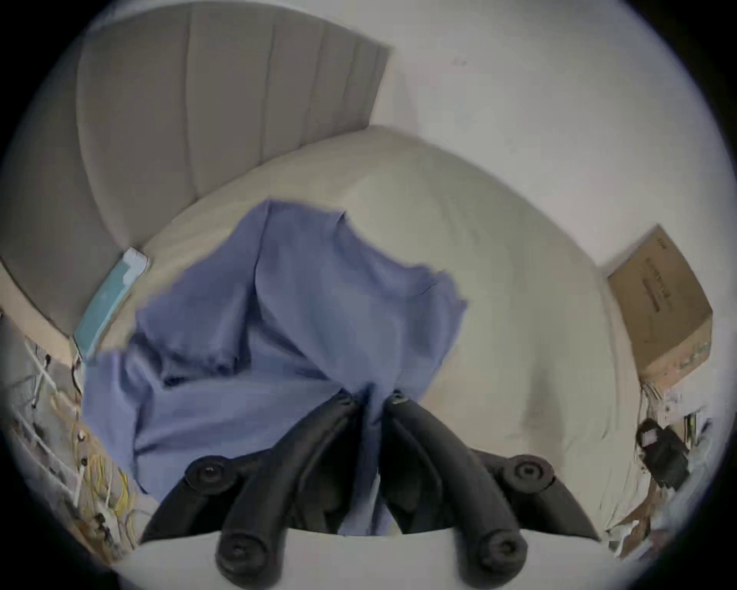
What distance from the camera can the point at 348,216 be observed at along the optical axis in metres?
0.325

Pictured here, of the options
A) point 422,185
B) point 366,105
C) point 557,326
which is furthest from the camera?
point 366,105

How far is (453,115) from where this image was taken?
2.084 ft

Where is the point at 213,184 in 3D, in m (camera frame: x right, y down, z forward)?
(-0.279, -0.202, 0.295)

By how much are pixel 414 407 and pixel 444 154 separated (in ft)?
2.998

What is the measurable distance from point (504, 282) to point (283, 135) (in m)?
0.548

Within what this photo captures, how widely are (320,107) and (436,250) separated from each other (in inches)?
18.95

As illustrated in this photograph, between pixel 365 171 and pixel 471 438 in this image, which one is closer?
pixel 471 438

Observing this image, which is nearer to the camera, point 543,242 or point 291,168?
point 291,168

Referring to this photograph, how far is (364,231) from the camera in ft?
1.028

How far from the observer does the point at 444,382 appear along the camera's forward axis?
0.716 feet

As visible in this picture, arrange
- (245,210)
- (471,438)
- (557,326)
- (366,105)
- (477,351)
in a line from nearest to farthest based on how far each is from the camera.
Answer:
(471,438) → (477,351) → (245,210) → (557,326) → (366,105)

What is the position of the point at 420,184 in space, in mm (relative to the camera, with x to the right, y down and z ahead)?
(121, -261, 459)

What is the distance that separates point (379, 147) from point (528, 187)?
2.240 ft

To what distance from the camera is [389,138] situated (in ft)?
2.143

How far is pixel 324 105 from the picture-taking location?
1.389ft

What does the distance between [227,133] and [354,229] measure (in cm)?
29.1

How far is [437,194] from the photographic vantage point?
0.454 m

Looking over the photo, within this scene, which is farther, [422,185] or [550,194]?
[550,194]

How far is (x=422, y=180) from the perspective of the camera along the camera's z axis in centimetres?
47.5

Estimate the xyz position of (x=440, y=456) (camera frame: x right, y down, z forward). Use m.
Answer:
(0.021, 0.048, 0.052)

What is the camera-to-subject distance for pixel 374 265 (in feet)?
0.800

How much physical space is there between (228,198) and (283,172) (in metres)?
0.127
